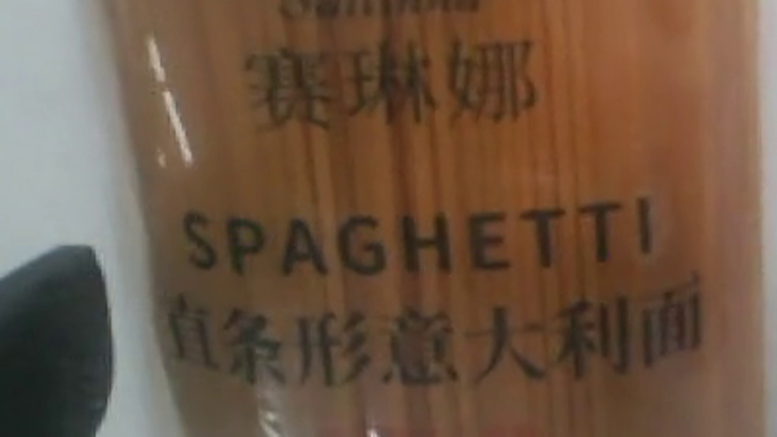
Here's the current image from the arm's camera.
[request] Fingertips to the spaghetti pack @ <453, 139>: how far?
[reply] 0.027 metres.
